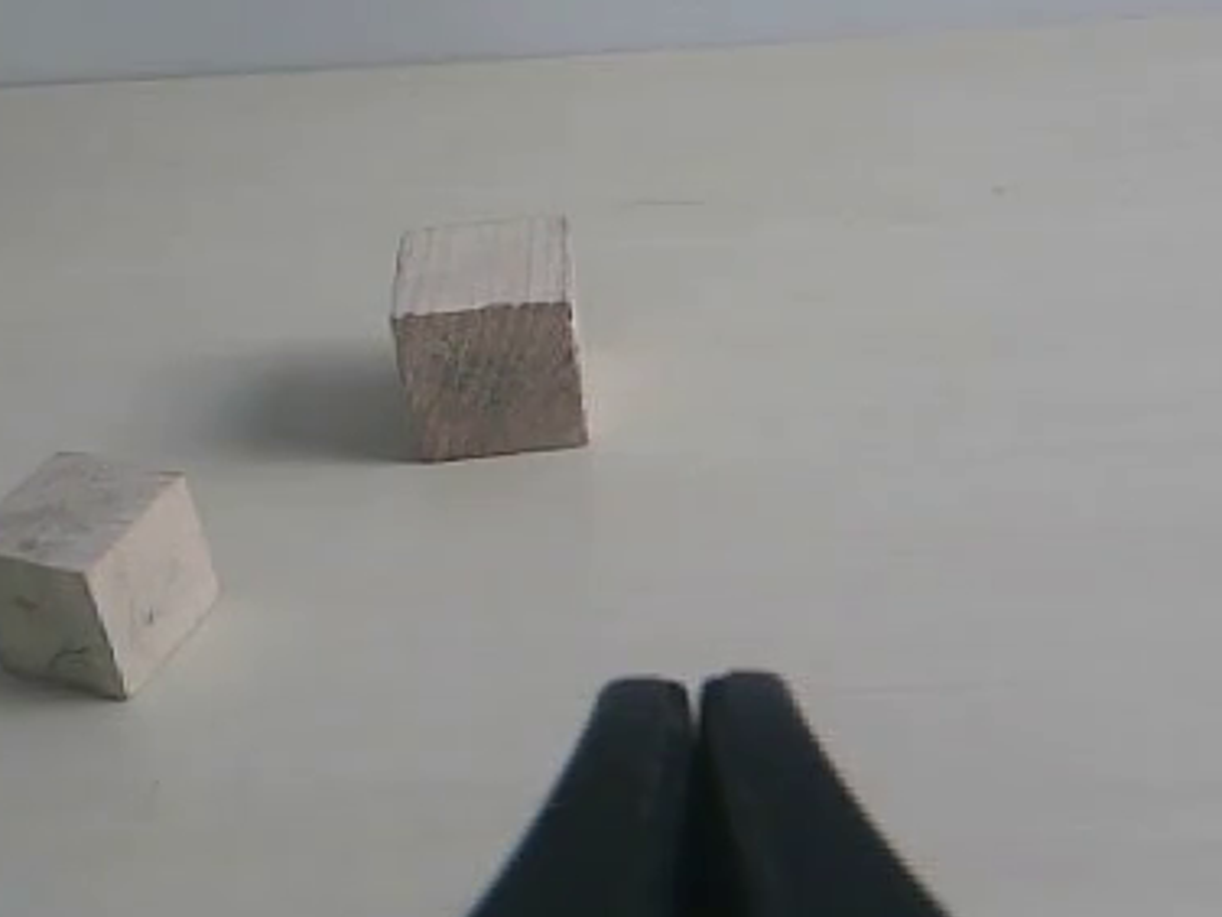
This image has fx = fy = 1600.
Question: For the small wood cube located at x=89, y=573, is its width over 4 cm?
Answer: yep

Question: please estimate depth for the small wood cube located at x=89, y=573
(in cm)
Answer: about 36 cm

